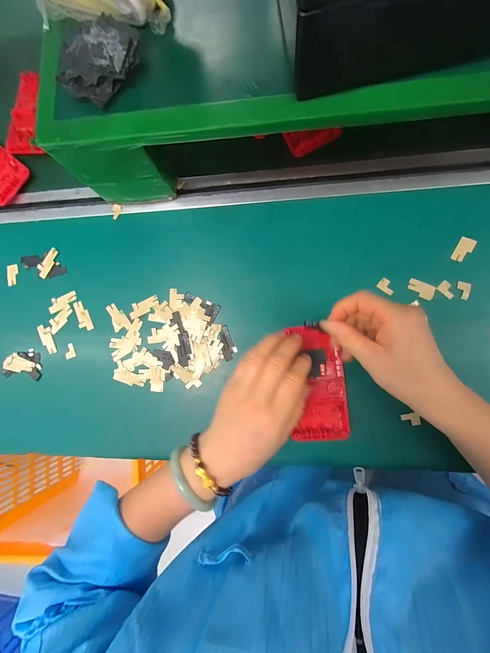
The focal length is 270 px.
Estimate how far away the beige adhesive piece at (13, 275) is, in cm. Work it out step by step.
Edge pixels: (12, 264), (12, 286)
Actual size ≈ 2.9 cm
Size in pixels = 286 − 264 = 22 px
Distance = focal length × actual size / size in pixels = 270 × 2.9 / 22 = 35.6 cm
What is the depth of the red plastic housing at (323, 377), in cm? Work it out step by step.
Edge pixels: (313, 323), (320, 441)
Actual size ≈ 12.8 cm
Size in pixels = √((320 − 313)² + (441 − 323)²) = 118 px
Distance = focal length × actual size / size in pixels = 270 × 12.8 / 118 = 29.3 cm
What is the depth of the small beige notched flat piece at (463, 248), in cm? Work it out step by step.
Edge pixels: (470, 238), (457, 262)
Actual size ≈ 2.9 cm
Size in pixels = √((470 − 457)² + (262 − 238)²) = 27 px
Distance = focal length × actual size / size in pixels = 270 × 2.9 / 27 = 29.0 cm
